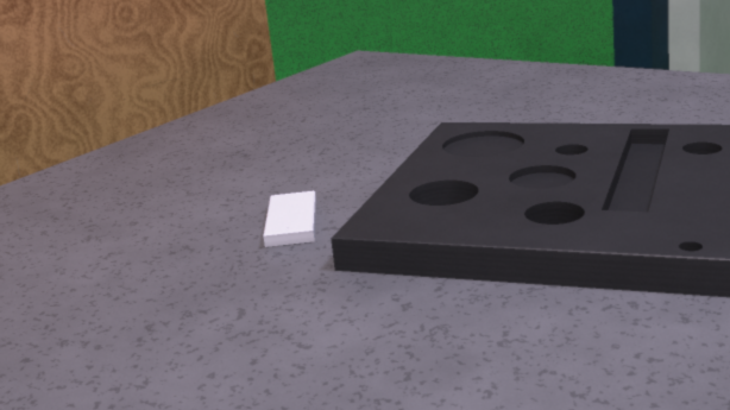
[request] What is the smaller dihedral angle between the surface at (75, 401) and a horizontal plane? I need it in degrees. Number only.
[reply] 0
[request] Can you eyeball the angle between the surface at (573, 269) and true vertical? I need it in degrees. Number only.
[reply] 0
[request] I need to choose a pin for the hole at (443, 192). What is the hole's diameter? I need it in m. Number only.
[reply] 0.04
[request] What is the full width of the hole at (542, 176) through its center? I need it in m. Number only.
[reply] 0.04
